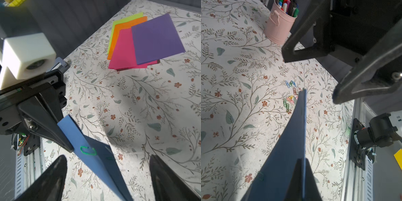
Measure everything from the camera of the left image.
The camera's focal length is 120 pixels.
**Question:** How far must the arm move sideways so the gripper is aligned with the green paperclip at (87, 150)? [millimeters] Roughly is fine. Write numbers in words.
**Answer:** twenty-three millimetres to the left

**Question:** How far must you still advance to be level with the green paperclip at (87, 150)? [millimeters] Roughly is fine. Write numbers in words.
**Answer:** twenty-two millimetres

